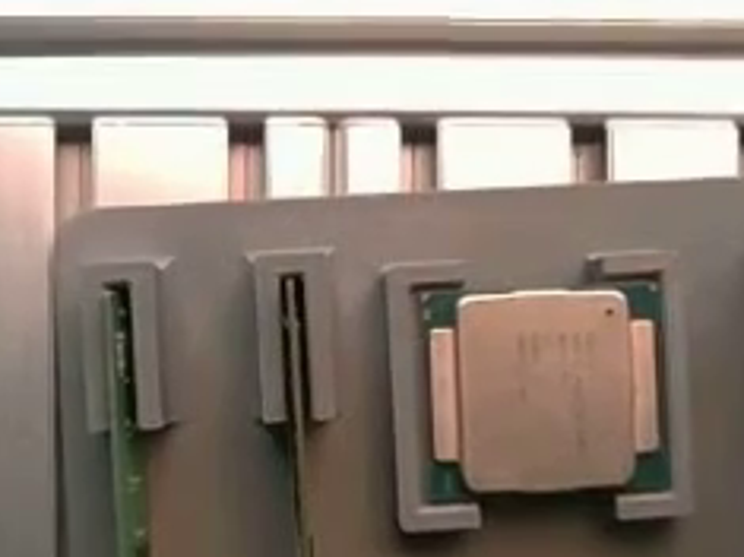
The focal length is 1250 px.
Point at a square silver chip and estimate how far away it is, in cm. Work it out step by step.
Pixel: (546, 356)
Endpoints: (542, 291), (551, 490)
Size in the image = √((551 - 542)² + (490 - 291)²) = 199 px
Real size ≈ 4.3 cm
Depth = focal length · real size / size in the image = 1250 · 4.3 / 199 = 27.0 cm
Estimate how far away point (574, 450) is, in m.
0.269
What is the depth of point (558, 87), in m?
0.294
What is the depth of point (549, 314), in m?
0.269
